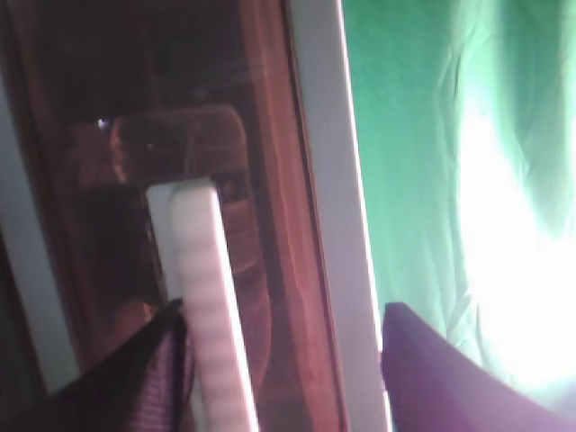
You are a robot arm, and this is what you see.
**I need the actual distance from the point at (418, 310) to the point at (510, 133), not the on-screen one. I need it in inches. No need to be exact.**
7 inches

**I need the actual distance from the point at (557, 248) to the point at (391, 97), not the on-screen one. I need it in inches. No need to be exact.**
9 inches

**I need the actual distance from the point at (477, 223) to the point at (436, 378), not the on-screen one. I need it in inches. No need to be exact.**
14 inches

